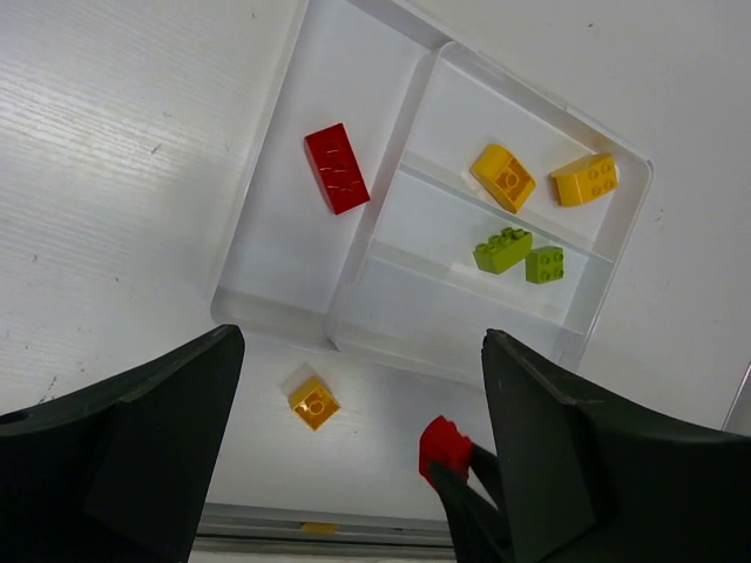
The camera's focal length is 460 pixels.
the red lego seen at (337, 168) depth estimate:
35.8 cm
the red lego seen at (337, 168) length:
6.4 cm
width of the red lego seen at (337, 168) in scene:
3.6 cm
